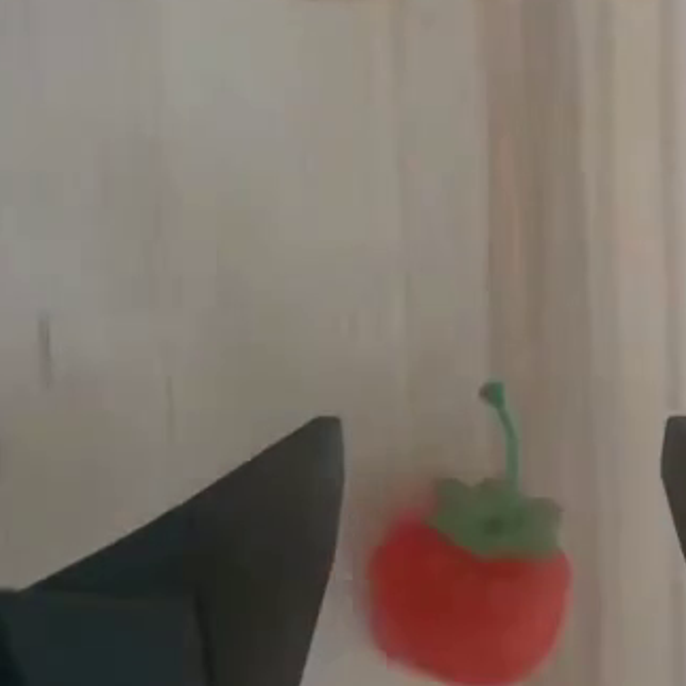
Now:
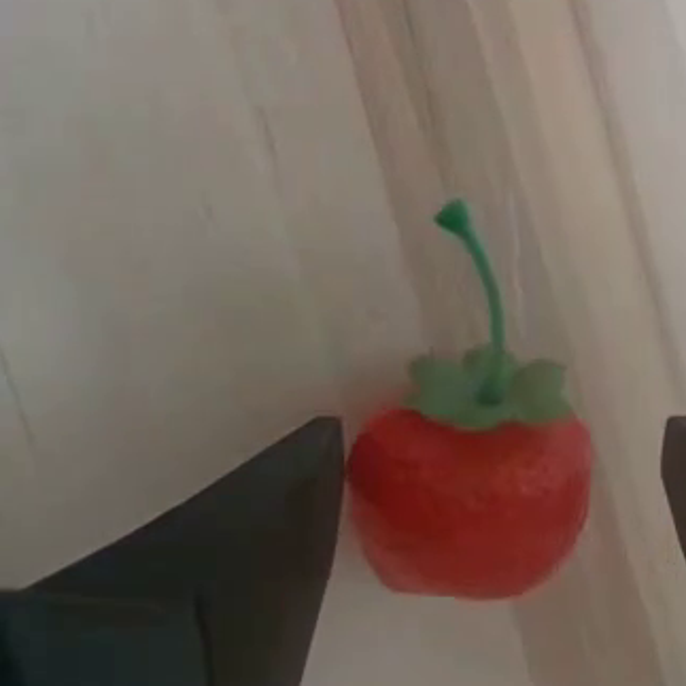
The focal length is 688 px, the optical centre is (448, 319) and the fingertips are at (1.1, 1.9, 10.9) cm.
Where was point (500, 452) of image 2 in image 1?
[497, 576]
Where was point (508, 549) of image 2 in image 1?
[491, 653]
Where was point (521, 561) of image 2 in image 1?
[500, 664]
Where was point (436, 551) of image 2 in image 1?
[433, 645]
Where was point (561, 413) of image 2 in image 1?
[553, 552]
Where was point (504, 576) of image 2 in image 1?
[484, 673]
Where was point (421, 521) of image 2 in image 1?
[426, 620]
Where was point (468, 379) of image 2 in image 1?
[480, 506]
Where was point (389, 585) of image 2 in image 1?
[390, 664]
